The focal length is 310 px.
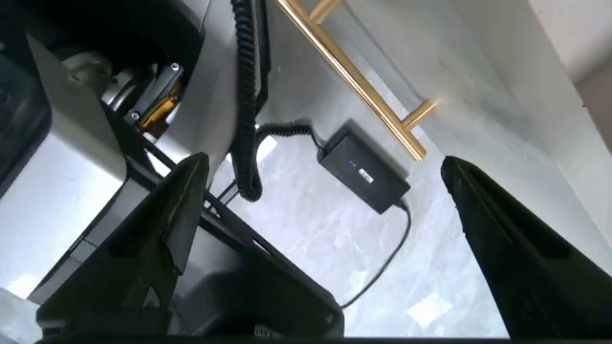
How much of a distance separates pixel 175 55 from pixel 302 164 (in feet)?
1.37

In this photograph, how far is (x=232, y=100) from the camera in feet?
1.51

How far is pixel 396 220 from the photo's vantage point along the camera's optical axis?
85.3 centimetres

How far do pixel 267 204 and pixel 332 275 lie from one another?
32.4 centimetres

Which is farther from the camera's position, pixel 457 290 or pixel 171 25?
pixel 457 290

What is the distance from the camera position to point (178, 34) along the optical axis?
41.2 cm

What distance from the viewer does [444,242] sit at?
0.89 metres

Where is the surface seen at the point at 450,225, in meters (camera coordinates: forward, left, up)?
(0.862, -0.404, -0.152)

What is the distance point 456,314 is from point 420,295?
16.2cm

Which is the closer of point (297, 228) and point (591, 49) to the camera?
point (591, 49)

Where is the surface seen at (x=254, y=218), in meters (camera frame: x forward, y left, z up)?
(0.866, 0.138, -0.131)

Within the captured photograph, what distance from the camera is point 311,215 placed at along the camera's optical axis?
0.86 meters

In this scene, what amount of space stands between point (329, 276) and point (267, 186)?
1.209ft

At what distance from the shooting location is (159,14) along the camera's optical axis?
399 millimetres

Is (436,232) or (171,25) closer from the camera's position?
(171,25)

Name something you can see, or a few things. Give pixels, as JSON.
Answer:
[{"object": "gold bar handle", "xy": [354, 71]}]

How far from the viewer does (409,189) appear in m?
0.80

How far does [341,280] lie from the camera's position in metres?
0.98
